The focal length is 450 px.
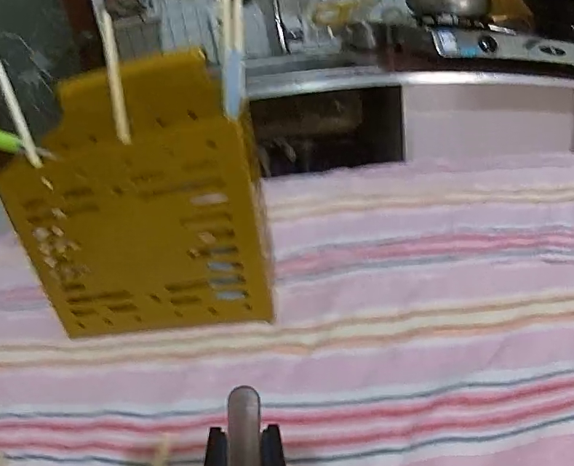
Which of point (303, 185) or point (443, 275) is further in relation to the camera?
point (303, 185)

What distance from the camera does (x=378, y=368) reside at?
22.7 centimetres

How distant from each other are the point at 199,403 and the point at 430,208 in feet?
0.805

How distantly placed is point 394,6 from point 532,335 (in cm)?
141.6

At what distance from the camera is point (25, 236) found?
9.68 inches

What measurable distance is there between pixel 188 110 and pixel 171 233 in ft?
0.308

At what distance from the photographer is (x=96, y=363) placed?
0.258m

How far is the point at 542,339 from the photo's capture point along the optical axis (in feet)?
0.747

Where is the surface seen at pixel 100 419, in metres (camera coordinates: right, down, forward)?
(-0.103, 0.100, 0.216)

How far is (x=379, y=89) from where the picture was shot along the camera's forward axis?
3.403 ft

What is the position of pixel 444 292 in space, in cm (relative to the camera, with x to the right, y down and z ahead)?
(10.1, 3.5, 27.4)

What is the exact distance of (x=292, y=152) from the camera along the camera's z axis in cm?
116.1

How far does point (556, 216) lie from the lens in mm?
338

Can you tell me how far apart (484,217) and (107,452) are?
32.1 cm

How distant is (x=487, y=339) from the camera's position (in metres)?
0.234

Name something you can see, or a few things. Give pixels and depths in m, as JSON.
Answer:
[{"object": "table", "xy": [530, 353], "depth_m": 0.220}, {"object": "stove", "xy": [522, 43], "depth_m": 0.973}, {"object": "metal utensil handle", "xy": [243, 426], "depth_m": 0.113}]

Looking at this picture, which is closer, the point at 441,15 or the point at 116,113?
the point at 116,113

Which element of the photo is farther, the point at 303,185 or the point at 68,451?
the point at 303,185
